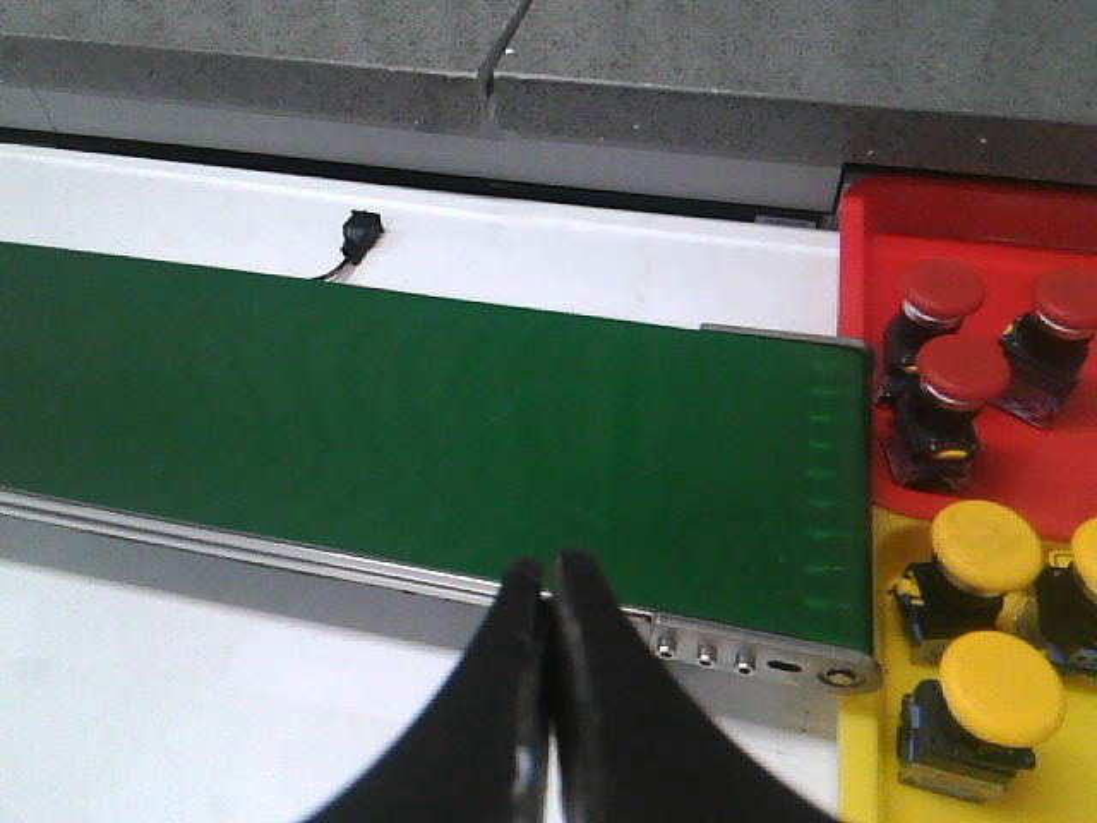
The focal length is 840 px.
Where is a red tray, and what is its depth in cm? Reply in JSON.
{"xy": [1012, 230], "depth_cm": 51.8}
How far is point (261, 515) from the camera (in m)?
0.35
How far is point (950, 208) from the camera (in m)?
0.52
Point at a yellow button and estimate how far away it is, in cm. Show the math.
Pixel: (988, 547)
Opposite edges: (987, 501), (987, 594)
Span in the image = 594 − 501 = 93 px
Real span ≈ 3.6 cm
Distance = focal length × real span ÷ span in the image = 840 × 3.6 ÷ 93 = 32.5 cm
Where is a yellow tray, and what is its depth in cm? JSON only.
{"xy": [1056, 792], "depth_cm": 32.3}
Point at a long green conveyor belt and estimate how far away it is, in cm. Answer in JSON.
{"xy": [432, 432], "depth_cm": 37.1}
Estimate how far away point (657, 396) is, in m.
0.38
